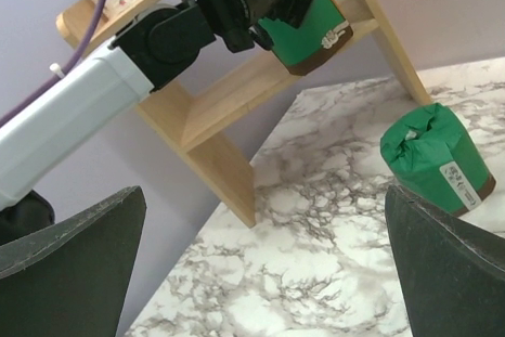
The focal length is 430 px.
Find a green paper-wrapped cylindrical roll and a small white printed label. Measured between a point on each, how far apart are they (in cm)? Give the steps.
Green paper-wrapped cylindrical roll: pixel (429, 150), depth ≈ 50.3 cm
Small white printed label: pixel (451, 171), depth ≈ 49.8 cm
Difference in the image plane ≈ 3.5 cm
Depth difference = 50.3 - 49.8 = 0.5 cm
Distance = √(difference in the image plane² + depth difference²) = √(3.5² + 0.5²) = 3.5 cm
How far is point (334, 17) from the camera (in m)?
0.597
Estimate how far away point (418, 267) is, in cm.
11.5
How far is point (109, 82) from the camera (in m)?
0.375
